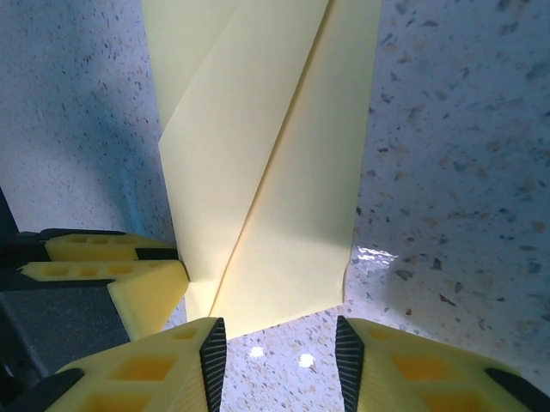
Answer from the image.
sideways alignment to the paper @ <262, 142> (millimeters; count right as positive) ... -6
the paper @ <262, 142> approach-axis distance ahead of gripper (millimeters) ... 40
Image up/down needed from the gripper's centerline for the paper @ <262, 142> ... up
